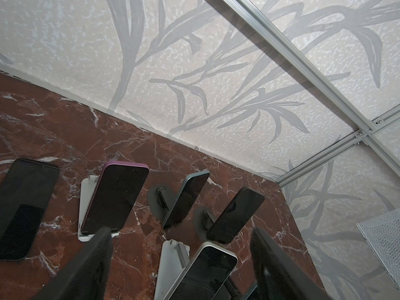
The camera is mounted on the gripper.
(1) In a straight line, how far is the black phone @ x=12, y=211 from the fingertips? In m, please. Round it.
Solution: 0.33 meters.
